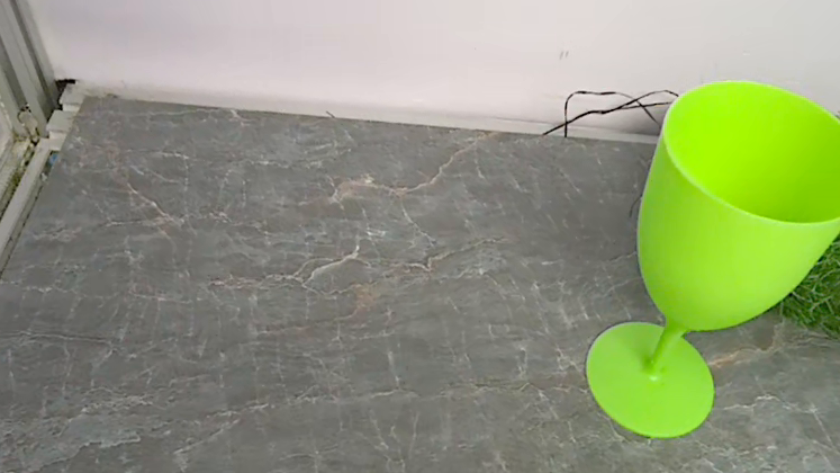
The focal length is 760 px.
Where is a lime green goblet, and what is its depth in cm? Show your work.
Position in the image: (761, 167)
Edges: (592, 393), (806, 100)
Size in the image = √((806 − 592)² + (393 − 100)²) = 363 px
Actual size ≈ 18.1 cm
Distance from the camera = focal length × actual size / size in the image = 760 × 18.1 / 363 = 37.9 cm
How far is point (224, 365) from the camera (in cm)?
43.4
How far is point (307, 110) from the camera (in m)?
0.591
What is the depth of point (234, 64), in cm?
57.3
